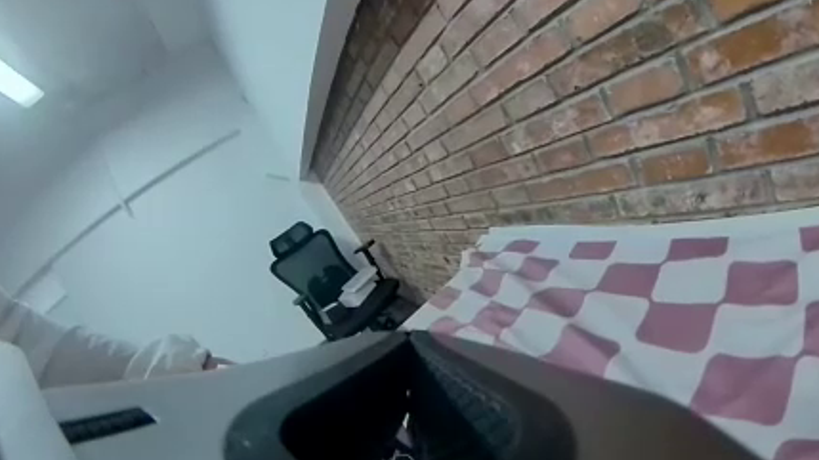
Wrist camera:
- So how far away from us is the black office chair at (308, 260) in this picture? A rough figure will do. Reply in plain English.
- It's about 2.05 m away.
